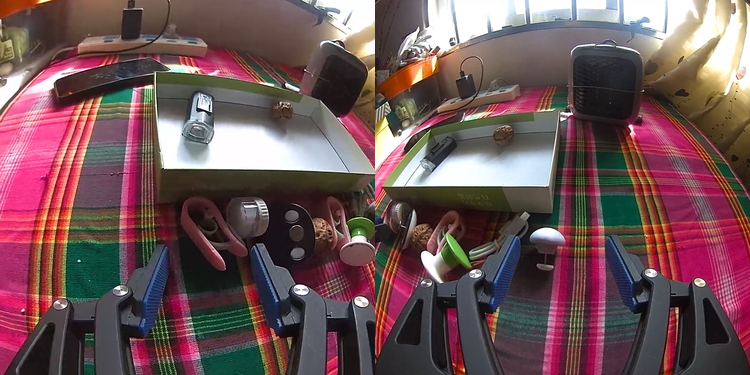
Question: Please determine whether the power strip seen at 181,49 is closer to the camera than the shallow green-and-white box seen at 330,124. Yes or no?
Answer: No.

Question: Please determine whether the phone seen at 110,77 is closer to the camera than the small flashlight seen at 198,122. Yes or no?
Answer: No.

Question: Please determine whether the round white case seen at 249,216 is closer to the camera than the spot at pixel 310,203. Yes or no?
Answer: Yes.

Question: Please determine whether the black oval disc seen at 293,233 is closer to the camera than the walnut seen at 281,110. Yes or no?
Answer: Yes.

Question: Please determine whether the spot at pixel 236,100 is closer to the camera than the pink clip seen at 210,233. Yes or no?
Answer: No.

